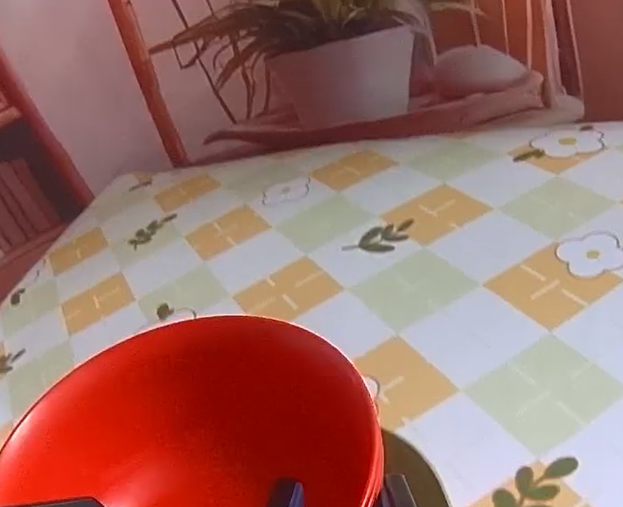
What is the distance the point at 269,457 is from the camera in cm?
18.3

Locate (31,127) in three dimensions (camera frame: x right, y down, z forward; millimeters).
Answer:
(-309, -146, 673)

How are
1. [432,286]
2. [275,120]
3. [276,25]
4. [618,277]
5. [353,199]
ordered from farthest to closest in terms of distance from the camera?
1. [275,120]
2. [276,25]
3. [353,199]
4. [432,286]
5. [618,277]

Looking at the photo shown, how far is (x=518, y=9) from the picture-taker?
54.5 centimetres

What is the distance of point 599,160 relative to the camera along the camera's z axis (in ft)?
1.381

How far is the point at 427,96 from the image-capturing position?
2.002ft

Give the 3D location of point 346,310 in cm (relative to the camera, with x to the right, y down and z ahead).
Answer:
(2.0, 3.2, 37.2)

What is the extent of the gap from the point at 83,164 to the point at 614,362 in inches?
23.85

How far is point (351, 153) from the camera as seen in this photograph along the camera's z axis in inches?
21.45

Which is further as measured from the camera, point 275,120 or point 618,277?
point 275,120

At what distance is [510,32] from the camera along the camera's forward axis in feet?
1.844

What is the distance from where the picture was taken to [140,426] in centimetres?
19.0

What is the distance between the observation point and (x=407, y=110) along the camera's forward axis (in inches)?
24.36

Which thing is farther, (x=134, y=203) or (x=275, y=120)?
(x=275, y=120)

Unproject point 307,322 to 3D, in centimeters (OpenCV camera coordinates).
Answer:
(-0.2, 3.9, 37.3)

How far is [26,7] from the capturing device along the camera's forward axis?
1.895 ft

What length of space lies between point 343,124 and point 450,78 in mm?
115

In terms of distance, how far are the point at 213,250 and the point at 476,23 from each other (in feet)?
1.039

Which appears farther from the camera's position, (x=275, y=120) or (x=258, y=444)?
(x=275, y=120)

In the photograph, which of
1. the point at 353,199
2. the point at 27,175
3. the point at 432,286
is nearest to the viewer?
the point at 432,286

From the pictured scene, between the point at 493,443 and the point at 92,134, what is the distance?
0.562m
